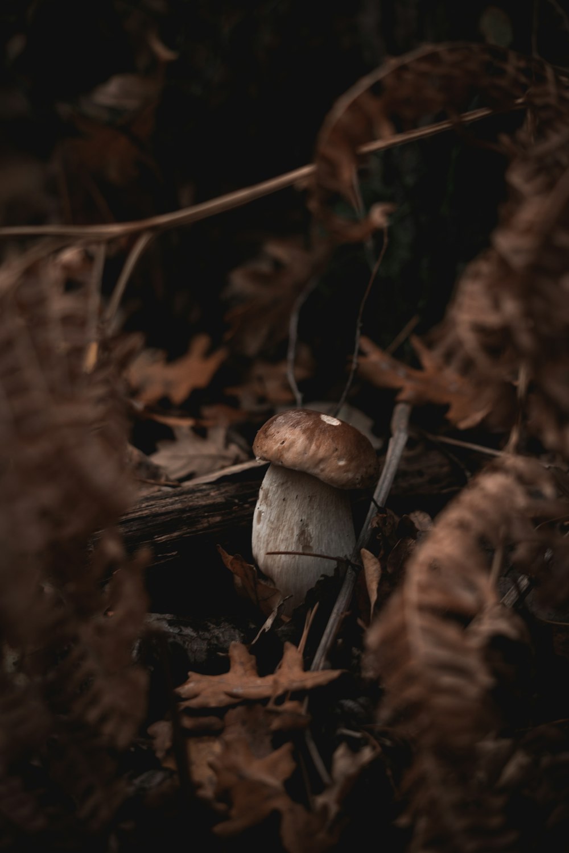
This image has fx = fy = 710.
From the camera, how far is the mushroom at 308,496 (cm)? Seen from the camera, the mushroom at 308,496 lies at a depth of 40.0 cm.
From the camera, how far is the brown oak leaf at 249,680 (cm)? Seen from the camera, the brown oak leaf at 249,680 lies at a depth of 32.6 cm.
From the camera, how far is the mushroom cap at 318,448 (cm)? Seen from the camera, the mushroom cap at 318,448 lies at a depth of 37.1 cm.
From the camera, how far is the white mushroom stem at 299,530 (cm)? Seen from the camera, the white mushroom stem at 299,530 lies at a depth of 39.5 cm.
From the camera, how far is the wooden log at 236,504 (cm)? Seen from the camera, the wooden log at 236,504 lies at a depth of 42.3 cm.
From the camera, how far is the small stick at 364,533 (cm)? Seen from the camera, the small stick at 364,533 lies at a depth of 38.9 cm.
